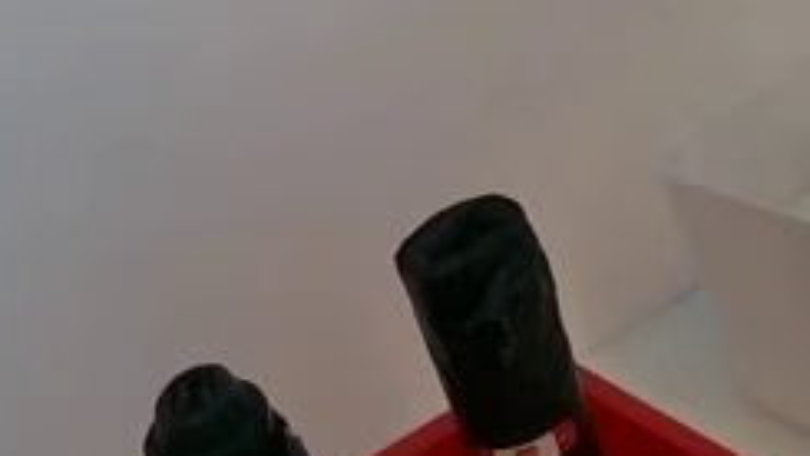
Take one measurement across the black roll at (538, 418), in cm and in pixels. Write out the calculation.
True span ≈ 3.8 cm
Edges: (470, 444), (582, 402)
Span in the image = √((582 - 470)² + (444 - 402)²) = 120 px
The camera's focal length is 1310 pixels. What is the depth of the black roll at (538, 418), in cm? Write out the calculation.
Distance from the camera = focal length · true span / span in the image = 1310 · 3.8 / 120 = 41.5 cm
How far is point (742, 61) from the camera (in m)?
0.651
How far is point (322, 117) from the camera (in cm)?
54.2
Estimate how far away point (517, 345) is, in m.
0.396
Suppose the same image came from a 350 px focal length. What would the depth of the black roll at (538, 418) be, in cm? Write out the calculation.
Distance from the camera = focal length · true span / span in the image = 350 · 3.8 / 120 = 11.1 cm
